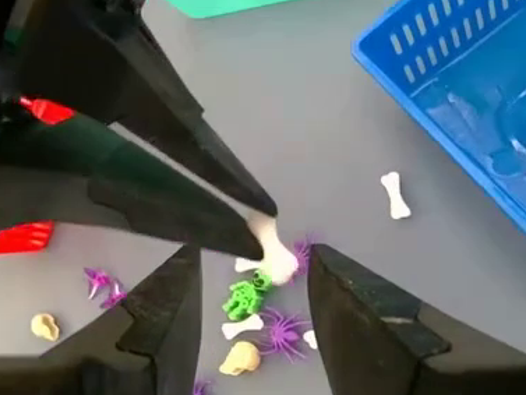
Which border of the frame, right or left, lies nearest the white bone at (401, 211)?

right

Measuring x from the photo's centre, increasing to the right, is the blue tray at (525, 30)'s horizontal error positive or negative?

positive

